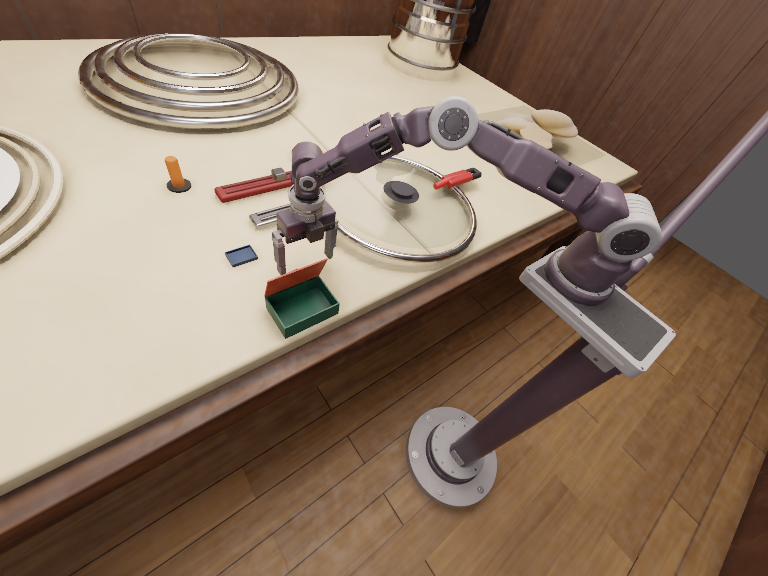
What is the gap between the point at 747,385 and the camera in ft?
6.25

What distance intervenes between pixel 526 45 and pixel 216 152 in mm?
2167

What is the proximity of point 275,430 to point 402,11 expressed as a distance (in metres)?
1.96

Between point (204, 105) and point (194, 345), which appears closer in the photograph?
point (194, 345)

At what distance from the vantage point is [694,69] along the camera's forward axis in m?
1.66

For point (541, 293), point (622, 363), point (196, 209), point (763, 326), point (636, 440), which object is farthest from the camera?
point (763, 326)

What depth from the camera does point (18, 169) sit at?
0.85 m

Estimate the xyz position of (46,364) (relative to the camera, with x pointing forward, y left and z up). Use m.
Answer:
(0.602, 0.591, -0.134)

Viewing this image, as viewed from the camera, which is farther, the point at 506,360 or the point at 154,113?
the point at 506,360

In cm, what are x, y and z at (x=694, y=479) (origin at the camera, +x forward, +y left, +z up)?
(150.5, -136.0, -83.9)

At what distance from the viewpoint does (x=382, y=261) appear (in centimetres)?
90.9

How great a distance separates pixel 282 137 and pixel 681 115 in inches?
78.53

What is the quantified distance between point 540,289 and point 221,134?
109.5cm

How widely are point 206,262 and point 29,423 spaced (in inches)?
15.92

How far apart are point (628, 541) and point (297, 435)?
4.328 feet

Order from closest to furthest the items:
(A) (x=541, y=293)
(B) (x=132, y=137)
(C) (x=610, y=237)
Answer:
(C) (x=610, y=237) < (A) (x=541, y=293) < (B) (x=132, y=137)

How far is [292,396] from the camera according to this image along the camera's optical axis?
4.627 ft

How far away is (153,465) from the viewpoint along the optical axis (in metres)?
0.63

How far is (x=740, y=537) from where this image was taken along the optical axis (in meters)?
1.36

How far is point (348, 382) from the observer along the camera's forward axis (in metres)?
1.49

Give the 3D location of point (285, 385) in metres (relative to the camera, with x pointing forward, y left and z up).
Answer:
(0.733, 0.210, -0.208)

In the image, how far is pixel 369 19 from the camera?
88.43 inches

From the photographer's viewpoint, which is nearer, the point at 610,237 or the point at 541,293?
the point at 610,237
